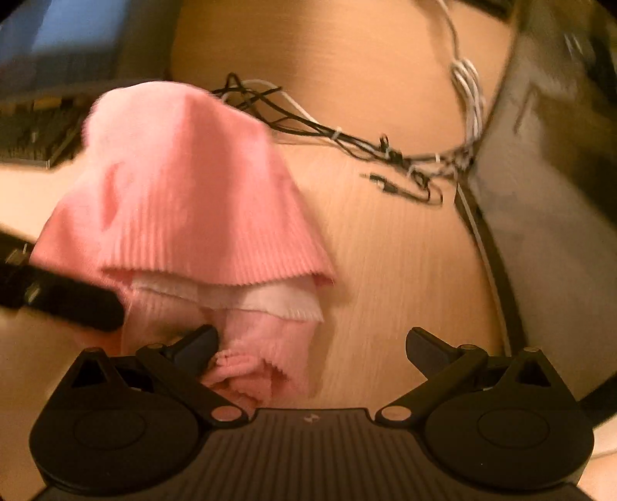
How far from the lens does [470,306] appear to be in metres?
0.23

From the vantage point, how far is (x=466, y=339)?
0.666 feet

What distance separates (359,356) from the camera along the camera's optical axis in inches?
7.01

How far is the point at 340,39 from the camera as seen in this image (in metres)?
0.36

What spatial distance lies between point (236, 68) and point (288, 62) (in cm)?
9.2

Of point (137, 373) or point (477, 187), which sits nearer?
point (137, 373)

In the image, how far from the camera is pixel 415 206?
339 mm

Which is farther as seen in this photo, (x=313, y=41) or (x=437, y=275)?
(x=313, y=41)

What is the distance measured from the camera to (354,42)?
1.173ft

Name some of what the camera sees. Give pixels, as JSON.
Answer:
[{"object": "garment", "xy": [184, 208]}]

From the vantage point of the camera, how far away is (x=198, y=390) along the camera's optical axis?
0.07 meters

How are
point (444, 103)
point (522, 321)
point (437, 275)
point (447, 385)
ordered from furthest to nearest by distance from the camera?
point (444, 103)
point (437, 275)
point (522, 321)
point (447, 385)

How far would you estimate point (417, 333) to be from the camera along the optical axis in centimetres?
11.1

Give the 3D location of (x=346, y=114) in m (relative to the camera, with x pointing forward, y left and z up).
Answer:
(0.435, -0.059, 0.241)

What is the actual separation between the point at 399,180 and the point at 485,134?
14.9 centimetres

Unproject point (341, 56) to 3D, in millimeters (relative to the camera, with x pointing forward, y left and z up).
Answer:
(377, -50, 324)

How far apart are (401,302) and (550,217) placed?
149mm

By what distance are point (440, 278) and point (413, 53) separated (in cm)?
36.0
